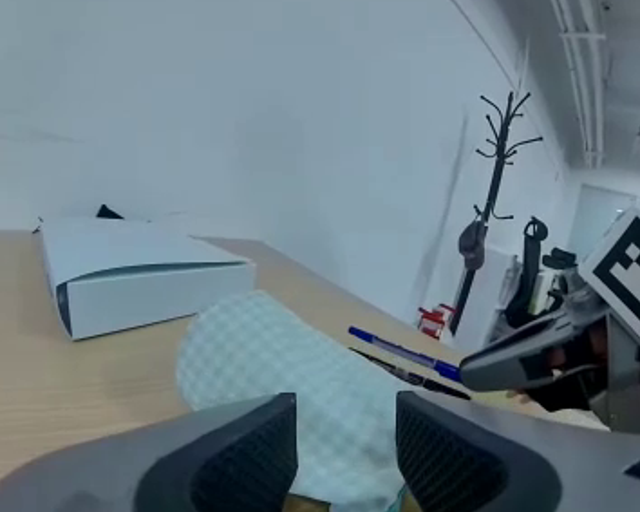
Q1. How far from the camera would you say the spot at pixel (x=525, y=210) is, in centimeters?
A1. The depth is 225.0cm.

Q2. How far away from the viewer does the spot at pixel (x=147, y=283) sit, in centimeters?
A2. The spot at pixel (x=147, y=283) sits about 26.3cm away.

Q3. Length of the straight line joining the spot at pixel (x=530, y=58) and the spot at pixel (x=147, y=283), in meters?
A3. Best guess: 2.969m.

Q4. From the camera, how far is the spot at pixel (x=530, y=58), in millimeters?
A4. Looks like 1658mm.

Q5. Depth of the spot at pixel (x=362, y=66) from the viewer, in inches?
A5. Approximately 34.2in.

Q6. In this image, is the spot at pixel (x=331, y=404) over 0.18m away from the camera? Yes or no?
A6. No.

